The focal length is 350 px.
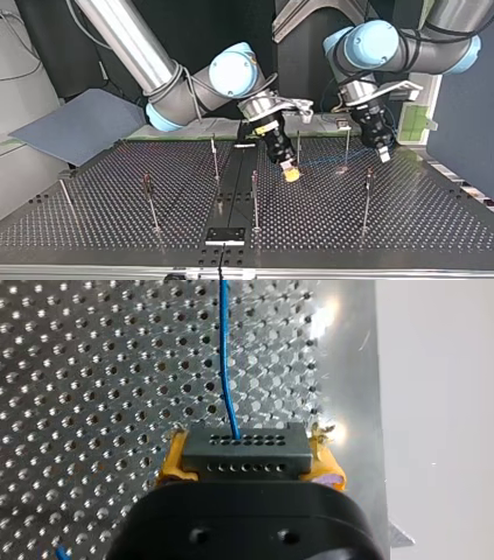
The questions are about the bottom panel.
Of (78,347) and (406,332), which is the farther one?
(406,332)

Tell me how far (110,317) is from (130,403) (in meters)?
0.073

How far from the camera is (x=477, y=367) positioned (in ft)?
1.108

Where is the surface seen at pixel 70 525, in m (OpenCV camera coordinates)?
(-0.150, 0.087, 0.300)

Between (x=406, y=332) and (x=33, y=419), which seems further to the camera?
(x=406, y=332)

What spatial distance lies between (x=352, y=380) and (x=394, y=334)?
62 millimetres

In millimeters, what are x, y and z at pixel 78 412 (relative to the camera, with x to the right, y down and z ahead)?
(-141, -10, 296)

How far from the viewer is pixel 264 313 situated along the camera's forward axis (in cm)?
30.3

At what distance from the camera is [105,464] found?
0.300 m

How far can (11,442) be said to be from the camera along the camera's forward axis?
11.52 inches

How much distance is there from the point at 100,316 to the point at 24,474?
0.484ft

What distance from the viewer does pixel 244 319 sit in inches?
11.89

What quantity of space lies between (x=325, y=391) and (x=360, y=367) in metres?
0.038

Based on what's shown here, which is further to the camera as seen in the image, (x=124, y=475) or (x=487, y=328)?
(x=487, y=328)

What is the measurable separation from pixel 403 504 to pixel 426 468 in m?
0.042

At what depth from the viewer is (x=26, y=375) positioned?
291mm

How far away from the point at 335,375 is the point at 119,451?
201mm

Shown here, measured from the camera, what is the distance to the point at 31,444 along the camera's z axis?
0.294 m

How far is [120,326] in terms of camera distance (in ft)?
0.966

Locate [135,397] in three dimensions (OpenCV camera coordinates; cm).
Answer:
(-9.4, -2.3, 29.8)

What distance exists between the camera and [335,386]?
312mm
